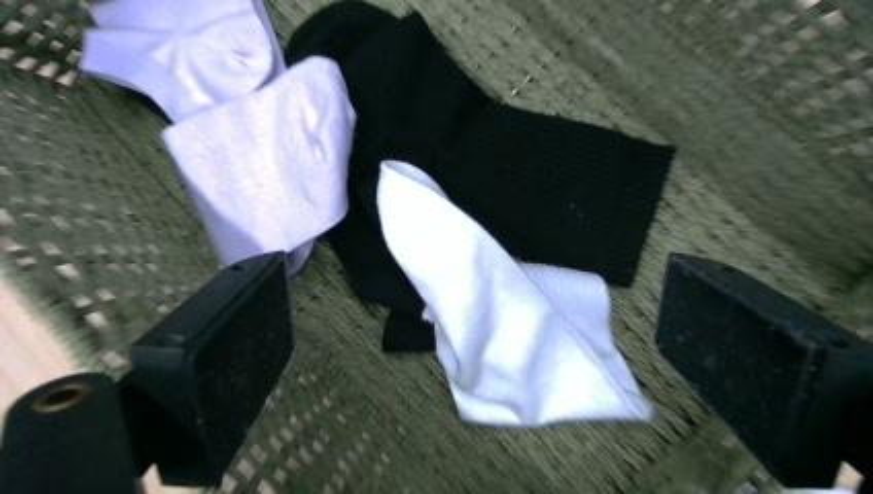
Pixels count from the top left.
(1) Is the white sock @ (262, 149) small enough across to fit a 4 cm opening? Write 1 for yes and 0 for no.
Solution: 0
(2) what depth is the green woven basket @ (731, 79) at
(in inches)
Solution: Close to 8.7 in.
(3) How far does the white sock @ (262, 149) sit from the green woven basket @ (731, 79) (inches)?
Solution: That's roughly 9.2 in.
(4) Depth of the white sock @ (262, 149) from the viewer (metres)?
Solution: Its depth is about 0.217 m.
